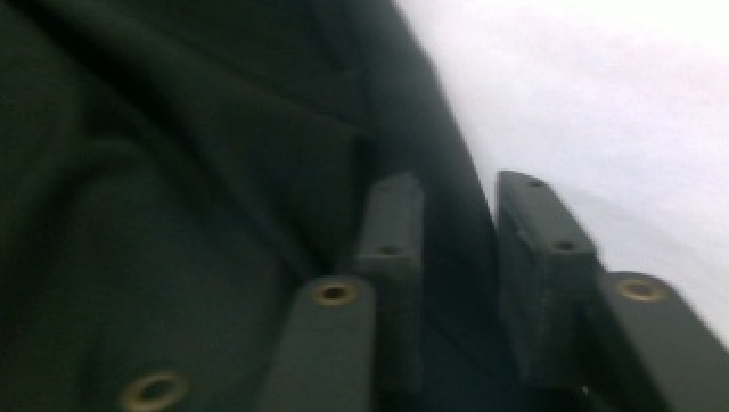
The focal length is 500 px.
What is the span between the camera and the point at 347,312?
67 mm

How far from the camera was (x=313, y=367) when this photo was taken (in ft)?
0.190

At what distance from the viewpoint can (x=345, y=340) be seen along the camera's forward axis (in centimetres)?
6.2

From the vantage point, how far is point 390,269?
7.6cm

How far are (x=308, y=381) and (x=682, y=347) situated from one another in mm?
43

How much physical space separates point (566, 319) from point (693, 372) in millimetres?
25

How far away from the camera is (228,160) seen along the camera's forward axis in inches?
6.44

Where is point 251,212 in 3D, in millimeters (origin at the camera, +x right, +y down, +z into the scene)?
(-34, 2, 156)

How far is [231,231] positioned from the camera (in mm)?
157

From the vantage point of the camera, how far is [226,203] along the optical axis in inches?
6.38

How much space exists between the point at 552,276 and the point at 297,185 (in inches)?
3.87

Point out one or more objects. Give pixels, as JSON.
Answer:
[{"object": "cloth", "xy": [135, 139]}]

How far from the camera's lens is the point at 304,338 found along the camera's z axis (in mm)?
63

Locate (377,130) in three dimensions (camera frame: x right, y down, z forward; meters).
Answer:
(0.004, -0.024, 0.158)
